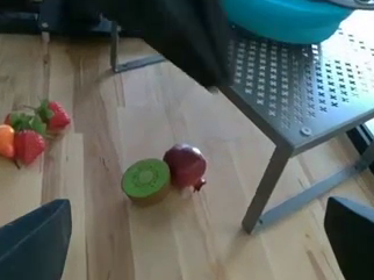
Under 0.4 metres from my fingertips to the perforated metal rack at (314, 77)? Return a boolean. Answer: True
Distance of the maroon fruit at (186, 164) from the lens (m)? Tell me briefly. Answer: The maroon fruit at (186, 164) has a depth from the camera of 0.396 metres.
